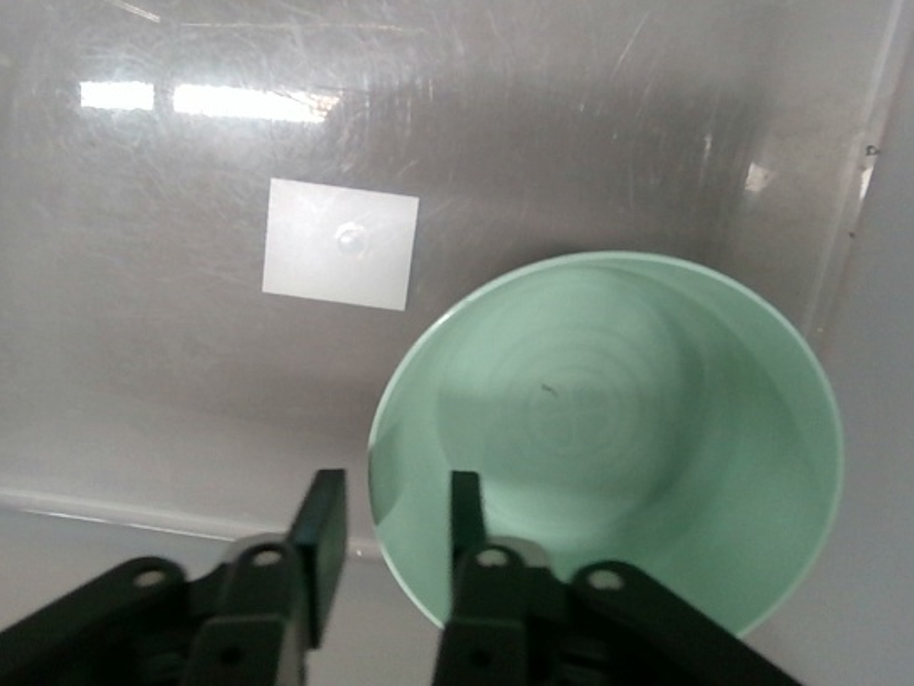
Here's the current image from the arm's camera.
<question>Would the white square label at (338, 242) go between two walls 0.06 meters apart?</question>
<answer>yes</answer>
<question>How far away does the white square label at (338, 242) sit from the point where this was shot, in m?</question>
<answer>Around 0.200 meters.</answer>
